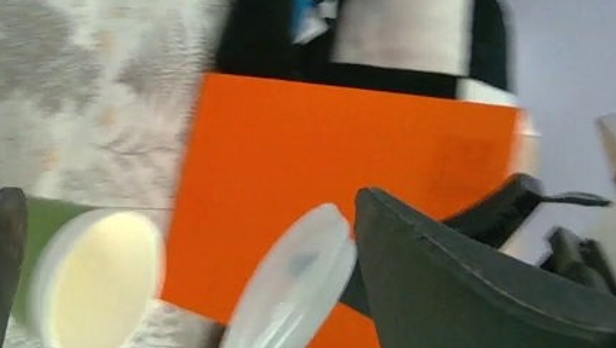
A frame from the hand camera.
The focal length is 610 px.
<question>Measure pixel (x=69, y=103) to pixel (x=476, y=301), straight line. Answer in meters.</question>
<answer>about 0.382 metres</answer>
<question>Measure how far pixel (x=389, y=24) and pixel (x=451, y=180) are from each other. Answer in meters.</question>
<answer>about 0.273 metres</answer>
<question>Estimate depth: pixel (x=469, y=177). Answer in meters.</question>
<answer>about 0.450 metres</answer>
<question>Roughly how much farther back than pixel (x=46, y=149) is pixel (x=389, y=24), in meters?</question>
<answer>about 0.270 metres</answer>
